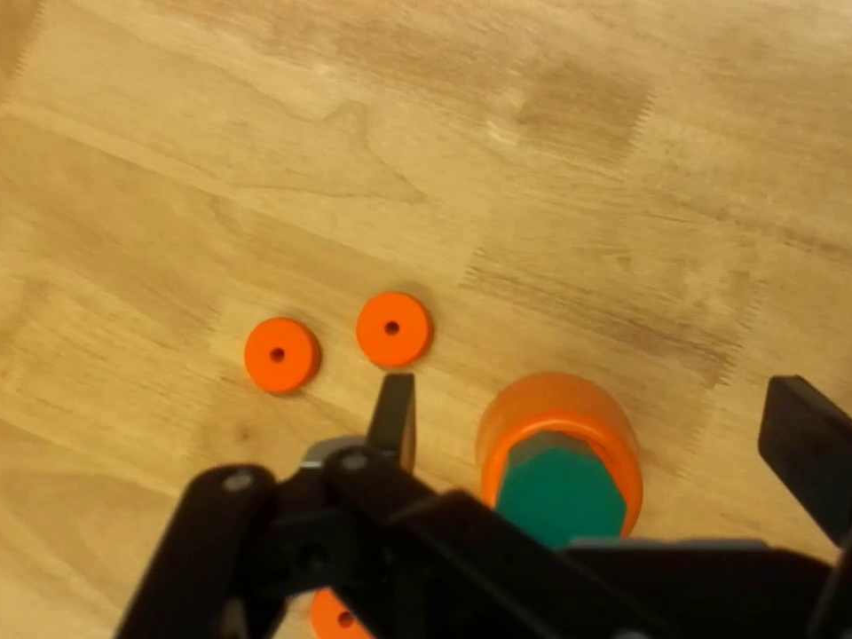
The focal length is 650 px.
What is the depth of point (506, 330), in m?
0.32
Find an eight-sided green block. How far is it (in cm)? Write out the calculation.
Position in the image: (559, 495)
Edge pixels: (504, 477), (625, 509)
Apparent span = sqrt((625 - 504)^2 + (509 - 477)^2) = 125 px
True span: about 3.9 cm
Depth = focal length * true span / apparent span = 650 * 3.9 / 125 = 20.3 cm
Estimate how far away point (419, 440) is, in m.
0.32
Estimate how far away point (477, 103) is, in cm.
32.5
